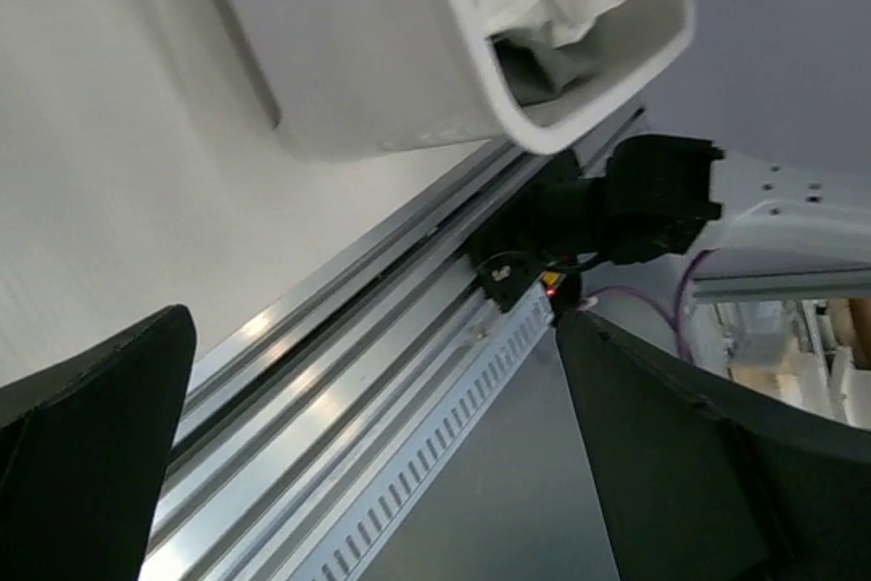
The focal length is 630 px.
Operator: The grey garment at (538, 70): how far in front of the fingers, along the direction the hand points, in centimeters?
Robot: Roughly 20.6 centimeters ahead of the tips.
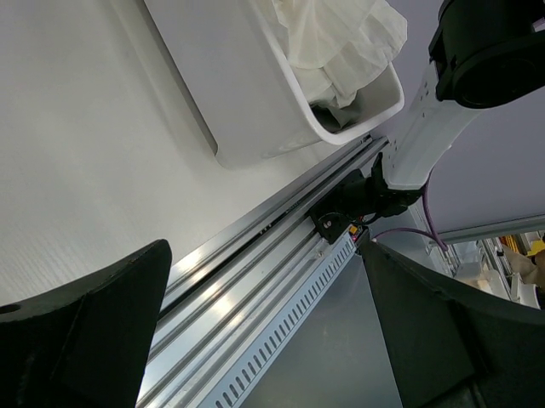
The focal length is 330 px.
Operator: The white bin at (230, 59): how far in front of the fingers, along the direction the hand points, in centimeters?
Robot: Roughly 24.2 centimeters ahead of the tips.
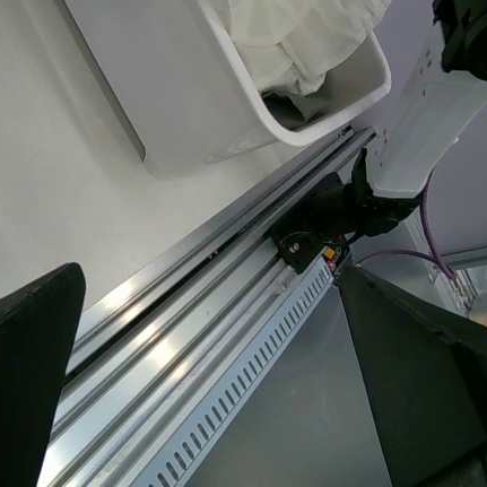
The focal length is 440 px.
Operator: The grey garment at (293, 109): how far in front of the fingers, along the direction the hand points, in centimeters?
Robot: Roughly 25.4 centimeters ahead of the tips.
